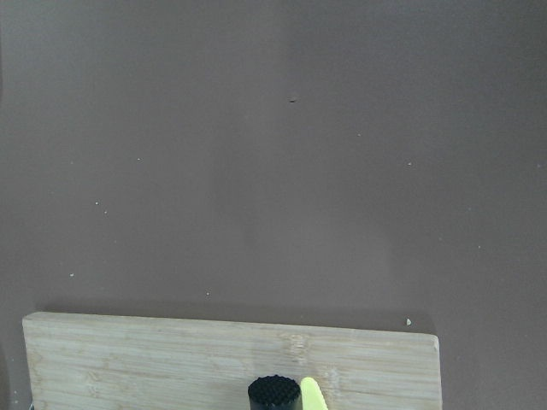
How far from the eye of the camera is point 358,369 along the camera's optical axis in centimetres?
24.3

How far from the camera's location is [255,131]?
0.894 feet

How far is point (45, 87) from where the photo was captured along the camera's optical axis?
0.334 m

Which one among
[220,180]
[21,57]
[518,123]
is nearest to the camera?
[518,123]

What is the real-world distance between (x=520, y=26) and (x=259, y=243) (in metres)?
0.202

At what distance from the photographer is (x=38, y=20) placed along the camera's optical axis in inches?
13.01

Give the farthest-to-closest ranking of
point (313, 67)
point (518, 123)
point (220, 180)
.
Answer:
point (220, 180), point (313, 67), point (518, 123)

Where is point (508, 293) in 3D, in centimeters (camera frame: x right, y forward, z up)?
(13.5, 22.8, -5.2)

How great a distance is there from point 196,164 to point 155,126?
0.045m

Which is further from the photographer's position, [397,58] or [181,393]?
[181,393]

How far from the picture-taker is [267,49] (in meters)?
0.265

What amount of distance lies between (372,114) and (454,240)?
0.298ft

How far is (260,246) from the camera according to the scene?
27.8cm

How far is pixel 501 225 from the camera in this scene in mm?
227

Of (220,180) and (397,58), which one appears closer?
(397,58)

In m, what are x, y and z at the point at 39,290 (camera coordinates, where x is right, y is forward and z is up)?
(-0.211, 0.355, -0.078)

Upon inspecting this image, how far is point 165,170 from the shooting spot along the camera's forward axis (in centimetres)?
30.0

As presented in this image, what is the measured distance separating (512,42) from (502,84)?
0.076ft

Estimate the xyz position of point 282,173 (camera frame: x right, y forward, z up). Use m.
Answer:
(0.005, 0.269, 0.020)

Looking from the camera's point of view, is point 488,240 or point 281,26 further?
point 281,26

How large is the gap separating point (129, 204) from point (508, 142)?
0.266 metres

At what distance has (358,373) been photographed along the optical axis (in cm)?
24.3

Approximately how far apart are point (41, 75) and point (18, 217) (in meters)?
0.128
